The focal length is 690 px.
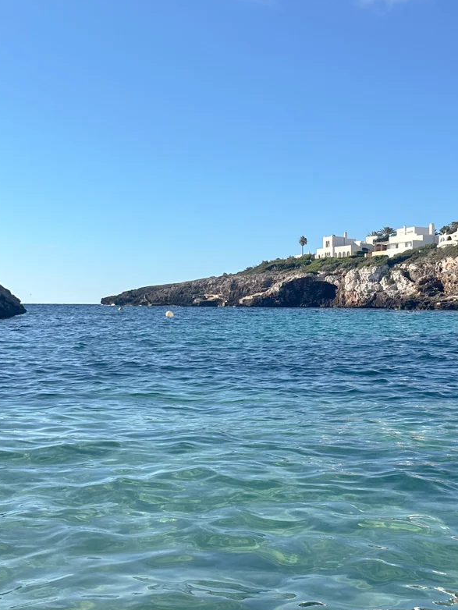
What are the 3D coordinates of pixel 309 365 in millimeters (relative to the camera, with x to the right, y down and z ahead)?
(3101, 2355, 26172)

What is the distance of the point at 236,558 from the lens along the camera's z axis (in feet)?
21.6

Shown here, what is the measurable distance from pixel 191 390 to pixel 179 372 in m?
4.77

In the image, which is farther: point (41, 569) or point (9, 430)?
point (9, 430)

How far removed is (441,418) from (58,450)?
304 inches

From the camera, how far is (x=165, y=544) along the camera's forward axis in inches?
276

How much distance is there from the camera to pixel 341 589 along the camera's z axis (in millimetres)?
5763

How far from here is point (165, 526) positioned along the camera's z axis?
7557 millimetres

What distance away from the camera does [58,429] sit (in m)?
13.4

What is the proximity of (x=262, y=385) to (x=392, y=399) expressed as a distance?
14.7 feet

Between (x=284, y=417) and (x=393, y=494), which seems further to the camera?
(x=284, y=417)

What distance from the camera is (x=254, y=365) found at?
26368mm

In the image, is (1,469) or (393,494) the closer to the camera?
(393,494)

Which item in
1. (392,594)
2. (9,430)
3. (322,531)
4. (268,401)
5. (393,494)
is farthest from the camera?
(268,401)

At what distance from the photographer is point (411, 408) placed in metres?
15.6

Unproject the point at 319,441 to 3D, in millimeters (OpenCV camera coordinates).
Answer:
(1602, 2428, 11975)

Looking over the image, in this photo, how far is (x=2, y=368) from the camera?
2617 cm

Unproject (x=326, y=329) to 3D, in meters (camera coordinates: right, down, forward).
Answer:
(7.89, 2.06, 54.91)

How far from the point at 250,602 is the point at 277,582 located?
48 centimetres

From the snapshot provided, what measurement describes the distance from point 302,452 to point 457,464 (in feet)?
8.14

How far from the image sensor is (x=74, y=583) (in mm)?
6029

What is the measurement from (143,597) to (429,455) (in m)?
6.38

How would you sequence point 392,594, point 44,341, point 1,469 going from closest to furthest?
1. point 392,594
2. point 1,469
3. point 44,341
